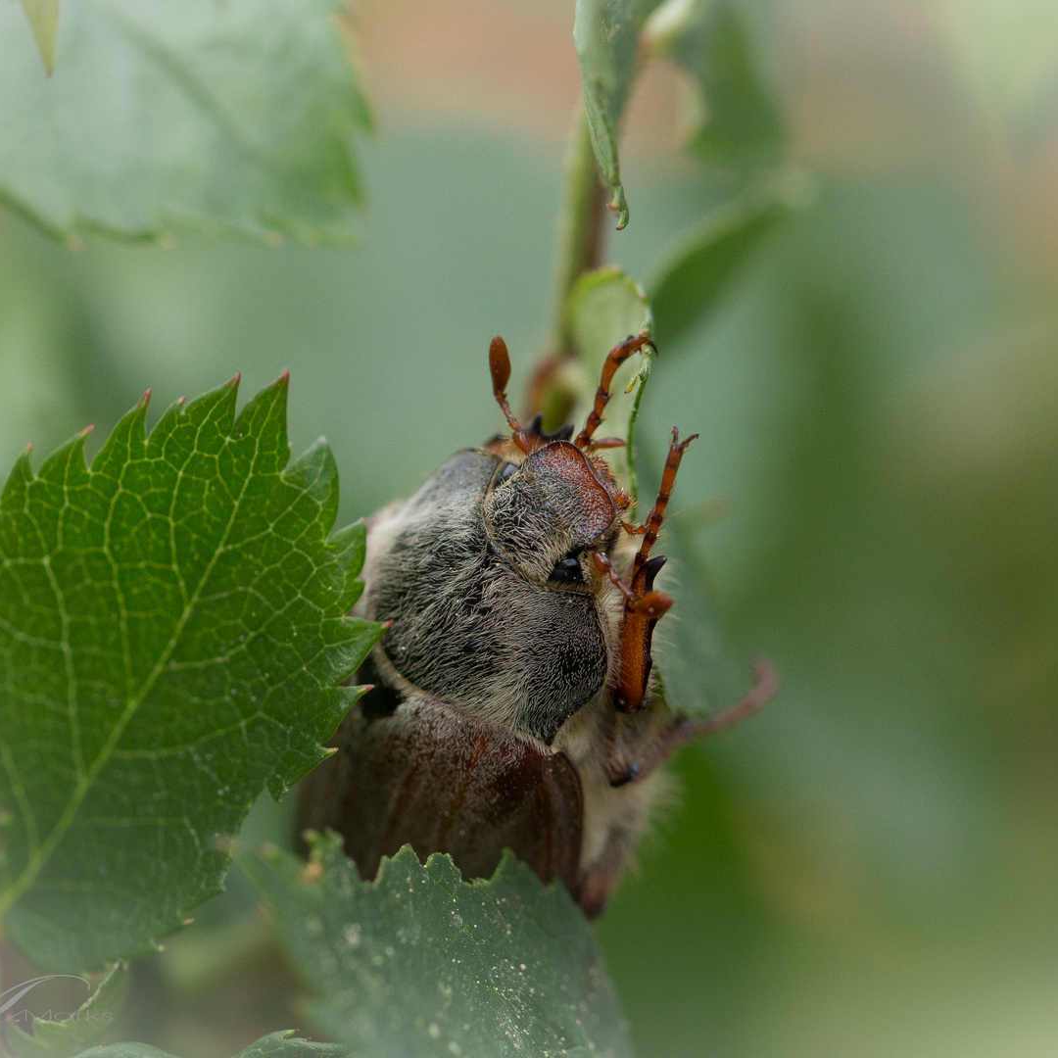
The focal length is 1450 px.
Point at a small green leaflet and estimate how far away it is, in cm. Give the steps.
Location: (133, 663)
Edges: (14, 939), (275, 383)
Size in pixels = √((275 − 14)² + (939 − 383)²) = 614 px
Physical size ≈ 2.4 cm
Distance = focal length × physical size / size in pixels = 1450 × 2.4 / 614 = 5.7 cm
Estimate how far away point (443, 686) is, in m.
0.066
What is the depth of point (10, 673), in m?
0.058
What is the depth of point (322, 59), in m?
0.071
